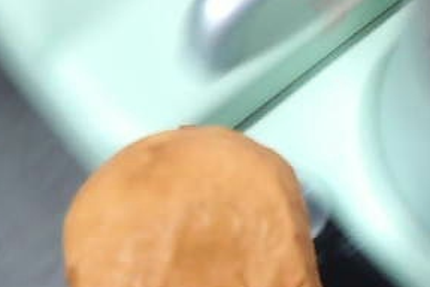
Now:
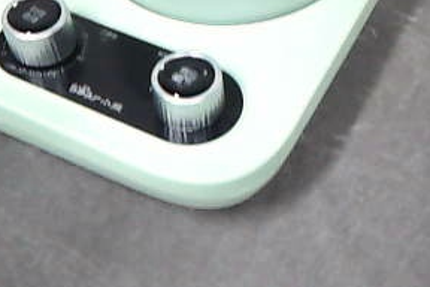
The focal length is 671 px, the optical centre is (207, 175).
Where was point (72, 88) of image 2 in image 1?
out of view
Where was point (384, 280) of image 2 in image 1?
out of view
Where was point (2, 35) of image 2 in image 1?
hidden
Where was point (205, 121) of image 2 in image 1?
out of view
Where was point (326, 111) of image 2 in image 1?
out of view
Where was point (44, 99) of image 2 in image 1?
out of view
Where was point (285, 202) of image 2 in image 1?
out of view
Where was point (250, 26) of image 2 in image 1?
out of view
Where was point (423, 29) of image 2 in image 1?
out of view
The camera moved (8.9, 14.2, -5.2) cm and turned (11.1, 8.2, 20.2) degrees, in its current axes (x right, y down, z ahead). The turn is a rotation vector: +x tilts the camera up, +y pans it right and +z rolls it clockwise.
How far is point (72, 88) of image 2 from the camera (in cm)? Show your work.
In image 1: out of view, so can't triangulate
Depth by eye ≈ 32.9 cm
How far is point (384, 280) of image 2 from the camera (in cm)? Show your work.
In image 1: out of view, so can't triangulate
Depth by eye ≈ 32.9 cm
